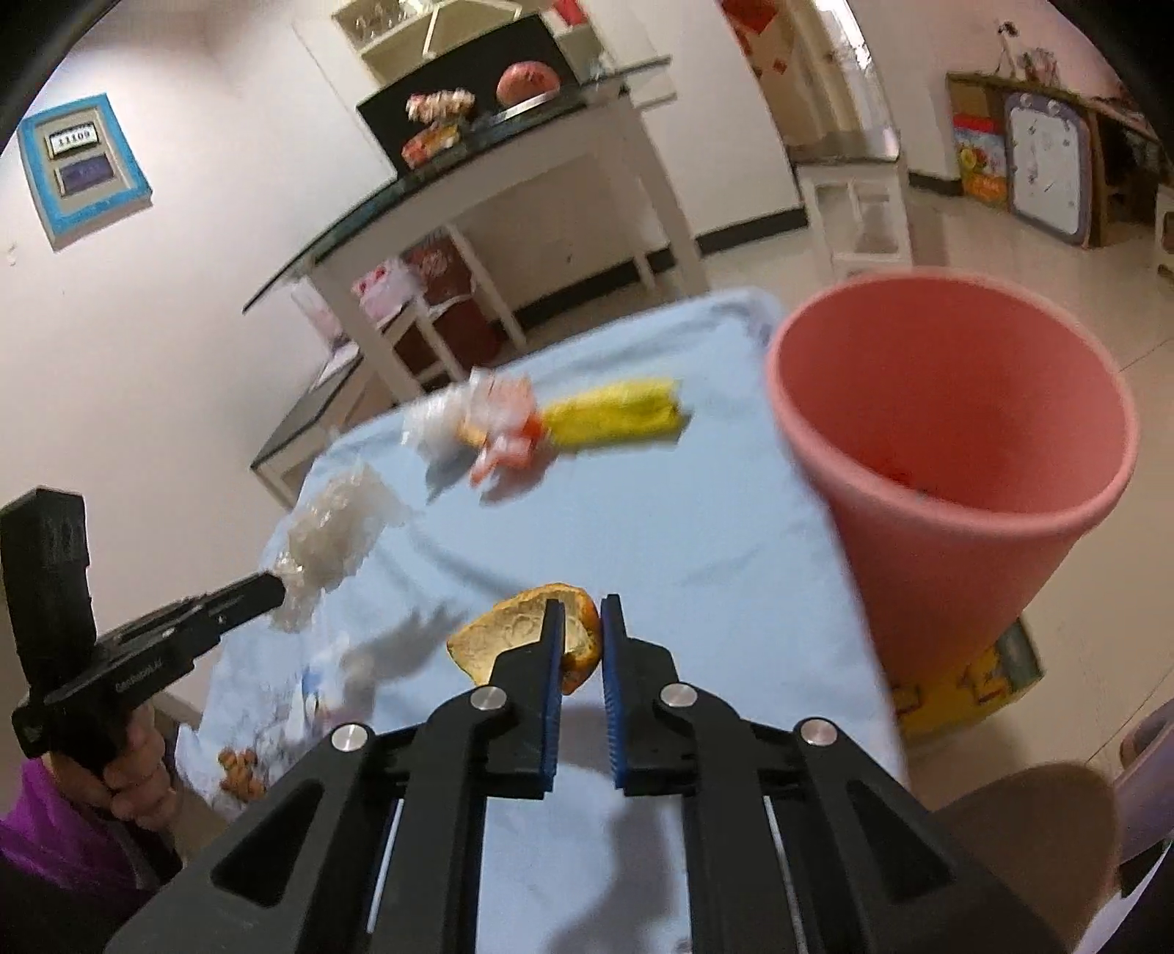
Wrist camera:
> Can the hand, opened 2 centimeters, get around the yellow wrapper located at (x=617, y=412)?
nope
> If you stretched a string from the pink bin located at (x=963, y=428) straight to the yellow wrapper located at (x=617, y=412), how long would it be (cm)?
about 28.0 centimeters
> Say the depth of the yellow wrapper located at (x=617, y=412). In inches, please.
about 11.0 inches
